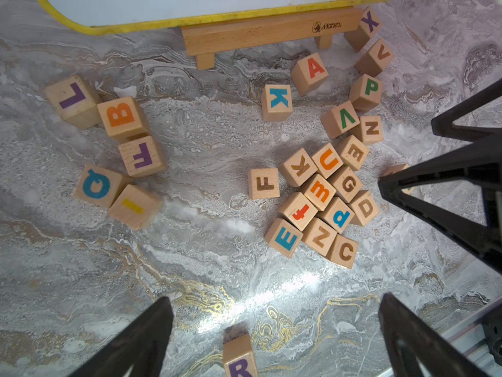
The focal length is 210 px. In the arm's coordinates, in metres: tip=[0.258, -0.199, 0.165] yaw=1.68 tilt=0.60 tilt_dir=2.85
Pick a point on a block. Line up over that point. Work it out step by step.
Block: at (75, 98)
Going straight down, the gripper lands at: (242, 243)
Gap right in the picture ~ -0.151 m
Gap up in the picture ~ 0.129 m
Picture right, in the arm's axes = (cos(yaw), sin(yaw)) = (cos(1.68), sin(1.68)) = (-0.109, 0.994)
Picture up, in the arm's axes = (-sin(yaw), cos(yaw)) = (-0.994, -0.109)
Move = gap right * picture right + gap up * picture up = -0.151 * (-0.109, 0.994) + 0.129 * (-0.994, -0.109) = (-0.112, -0.164) m
Goal = tip + move = (0.258, -0.199) + (-0.112, -0.164) = (0.146, -0.363) m
Length of the move = sqrt((-0.112)**2 + (-0.164)**2) = 0.199 m
Lined up to begin with (within 0.02 m)? 0.199 >= 0.02, so no
